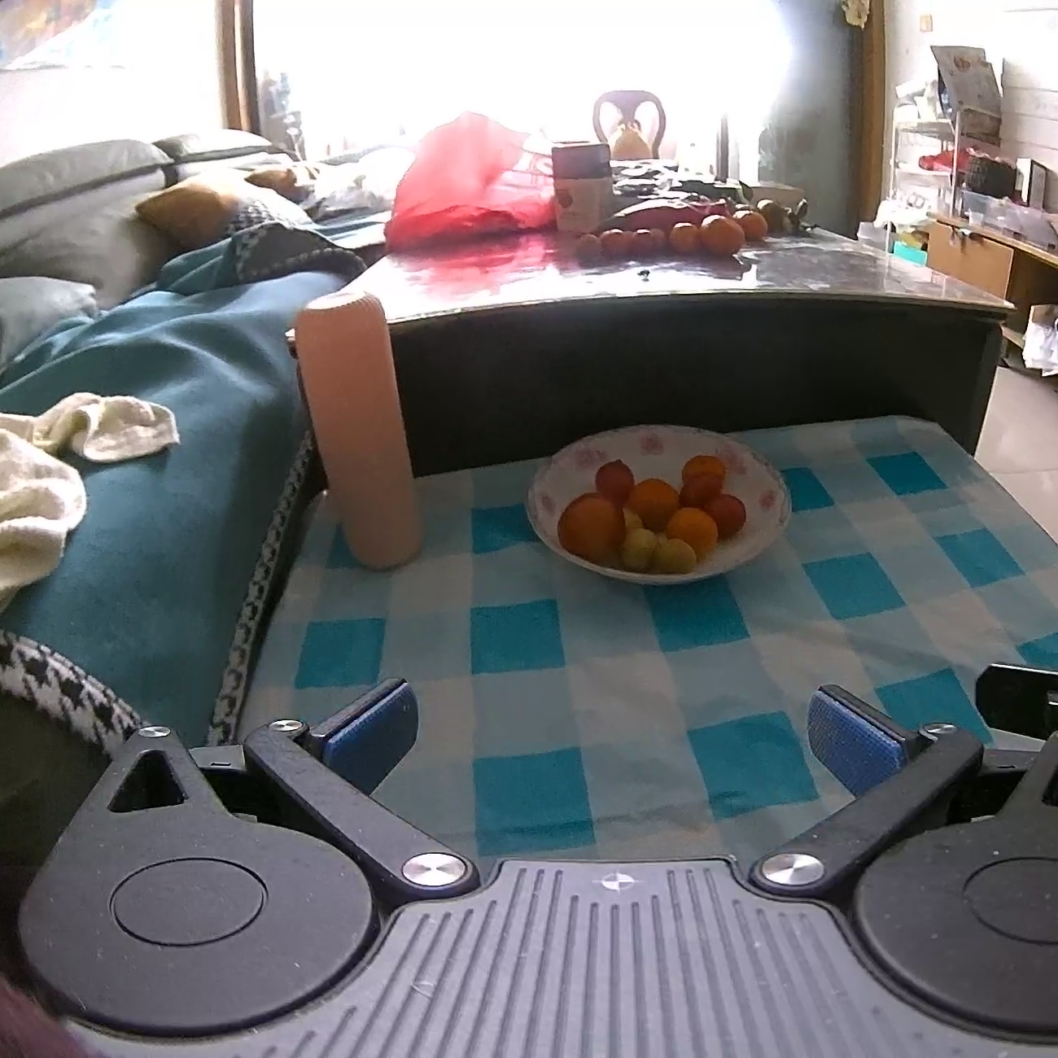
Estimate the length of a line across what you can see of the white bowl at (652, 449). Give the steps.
True span ~ 18.0 cm
Edges: (526, 505), (790, 505)
Span in pixels = 790 - 526 = 264 px
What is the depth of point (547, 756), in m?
0.295
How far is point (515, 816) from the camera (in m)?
0.267
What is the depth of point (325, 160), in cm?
154.4
